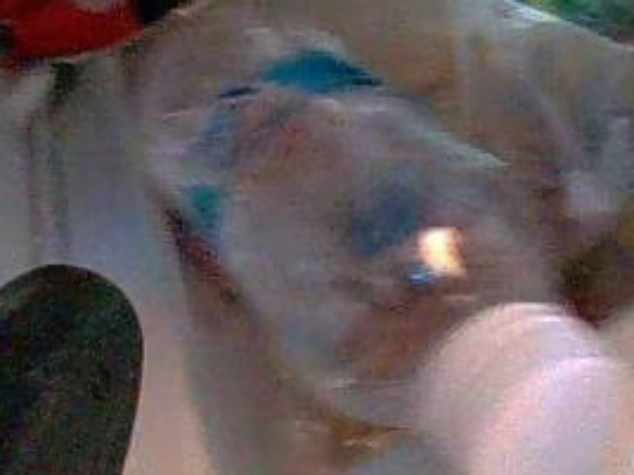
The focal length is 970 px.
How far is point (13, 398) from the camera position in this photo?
0.244ft

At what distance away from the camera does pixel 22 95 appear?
30.8 cm

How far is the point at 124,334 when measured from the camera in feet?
0.318

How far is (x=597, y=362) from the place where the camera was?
0.142 m

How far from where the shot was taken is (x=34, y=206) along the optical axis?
276 millimetres

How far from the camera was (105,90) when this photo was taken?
32.6 centimetres

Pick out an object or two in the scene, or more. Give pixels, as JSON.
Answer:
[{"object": "water bottle", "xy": [372, 272]}]
